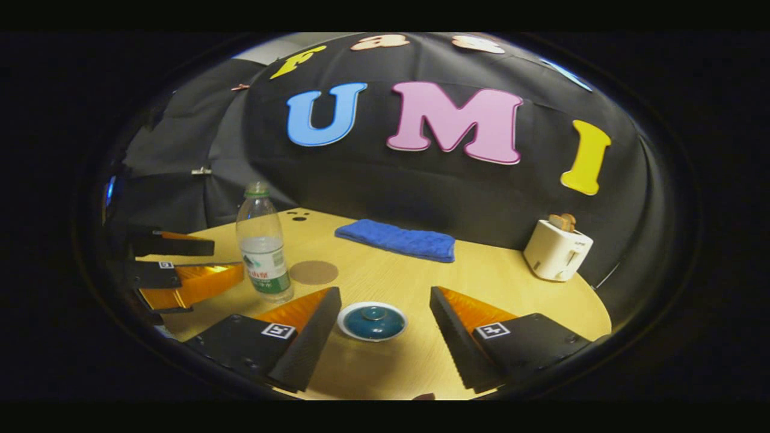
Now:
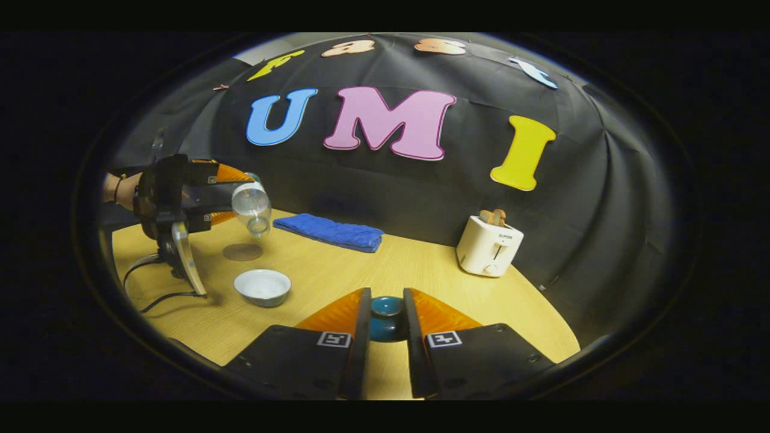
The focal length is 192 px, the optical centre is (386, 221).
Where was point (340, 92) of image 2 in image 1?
[396, 87]
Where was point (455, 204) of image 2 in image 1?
[524, 208]
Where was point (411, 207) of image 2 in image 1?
[483, 212]
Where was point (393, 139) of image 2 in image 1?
[467, 141]
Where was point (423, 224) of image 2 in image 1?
[494, 229]
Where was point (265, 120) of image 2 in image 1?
[309, 118]
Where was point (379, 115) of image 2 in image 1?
[447, 113]
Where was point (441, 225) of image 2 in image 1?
[510, 230]
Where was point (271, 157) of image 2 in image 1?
[322, 159]
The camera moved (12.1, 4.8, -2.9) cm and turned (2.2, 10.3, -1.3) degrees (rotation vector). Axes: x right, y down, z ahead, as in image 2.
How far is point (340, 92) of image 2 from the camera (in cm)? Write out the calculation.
Match in image 1: (396, 87)
Lens distortion: too large to triangulate
Depth by eye ≈ 53.0 cm
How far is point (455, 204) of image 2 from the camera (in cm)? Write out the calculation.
Match in image 1: (524, 208)
Lens distortion: too large to triangulate
Depth by eye ≈ 59.2 cm
